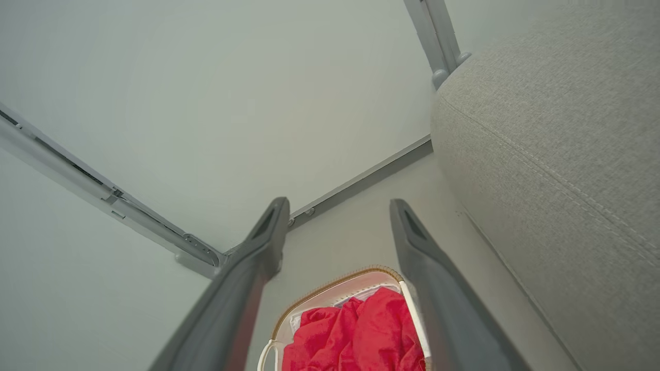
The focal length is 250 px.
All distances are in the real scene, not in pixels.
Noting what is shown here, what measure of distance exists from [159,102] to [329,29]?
18.12 inches

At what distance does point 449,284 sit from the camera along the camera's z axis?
0.071 metres

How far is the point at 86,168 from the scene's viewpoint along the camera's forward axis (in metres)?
0.711

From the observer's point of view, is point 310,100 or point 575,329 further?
point 310,100

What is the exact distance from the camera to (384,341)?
1.236ft

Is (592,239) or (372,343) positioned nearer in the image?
(592,239)

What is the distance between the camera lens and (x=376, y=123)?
0.715m

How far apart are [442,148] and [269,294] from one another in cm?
67.2

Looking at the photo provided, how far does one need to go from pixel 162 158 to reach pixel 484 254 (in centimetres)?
85.8

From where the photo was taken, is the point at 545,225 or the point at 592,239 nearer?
the point at 592,239

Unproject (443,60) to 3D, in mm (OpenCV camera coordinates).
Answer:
(288, -315, 630)

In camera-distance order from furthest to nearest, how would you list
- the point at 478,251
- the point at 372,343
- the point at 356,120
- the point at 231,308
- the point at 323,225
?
1. the point at 323,225
2. the point at 356,120
3. the point at 478,251
4. the point at 372,343
5. the point at 231,308

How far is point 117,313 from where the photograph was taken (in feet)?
1.925

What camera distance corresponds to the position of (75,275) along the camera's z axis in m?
0.550

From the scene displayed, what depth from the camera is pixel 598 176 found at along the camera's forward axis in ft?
0.596

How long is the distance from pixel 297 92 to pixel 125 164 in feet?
1.808

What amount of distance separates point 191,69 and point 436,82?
0.613 meters

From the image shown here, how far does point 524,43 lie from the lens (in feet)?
1.003

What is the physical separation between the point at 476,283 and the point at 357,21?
2.002 feet

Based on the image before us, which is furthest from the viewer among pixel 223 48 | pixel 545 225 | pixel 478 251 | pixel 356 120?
pixel 356 120

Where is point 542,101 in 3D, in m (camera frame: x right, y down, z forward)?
(0.211, -0.083, 0.243)

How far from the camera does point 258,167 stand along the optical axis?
0.771 m

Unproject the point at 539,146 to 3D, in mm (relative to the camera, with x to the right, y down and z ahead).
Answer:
(195, -36, 229)
